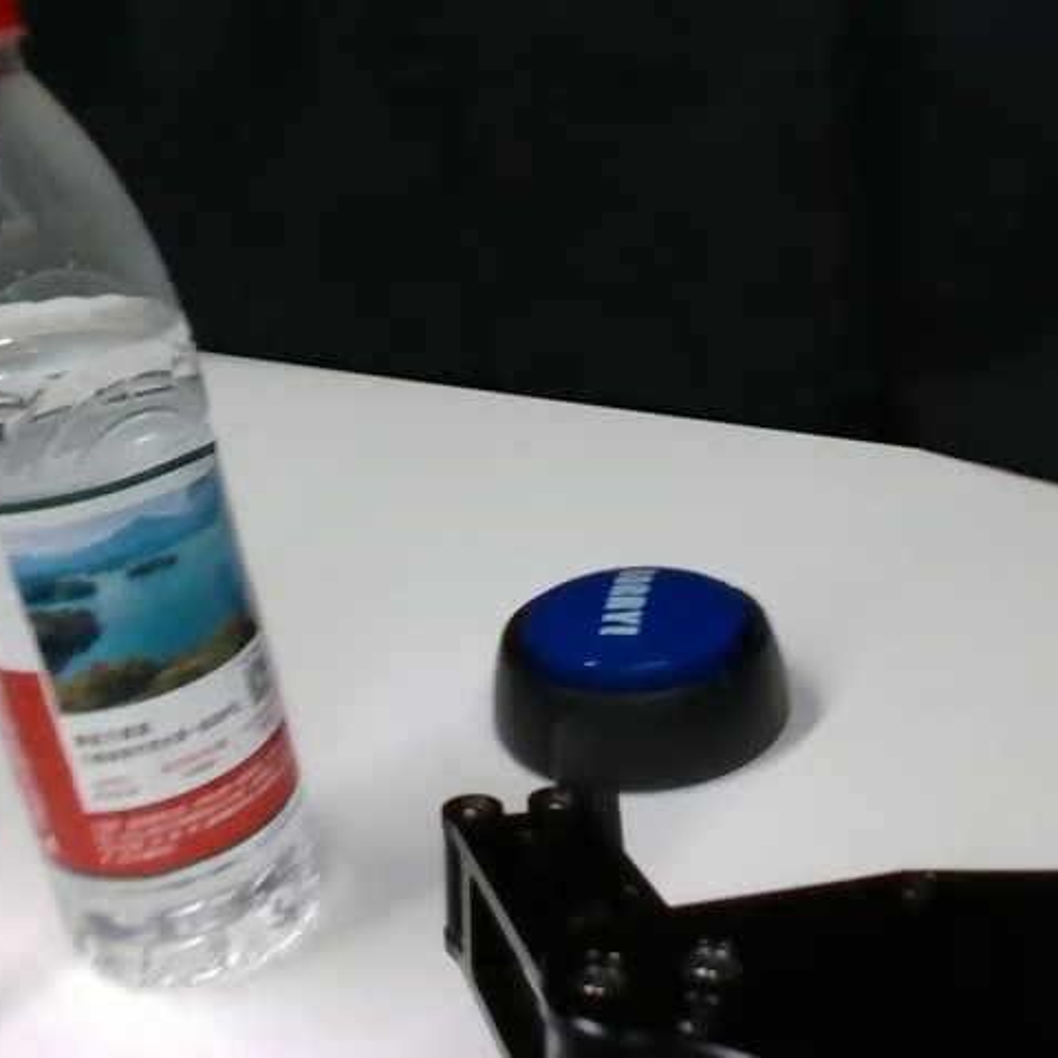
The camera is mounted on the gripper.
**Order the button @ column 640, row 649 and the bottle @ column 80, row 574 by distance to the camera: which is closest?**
bottle

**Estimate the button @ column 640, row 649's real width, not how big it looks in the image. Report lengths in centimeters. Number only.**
8.3

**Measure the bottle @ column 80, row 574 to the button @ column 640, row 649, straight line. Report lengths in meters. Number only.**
0.155

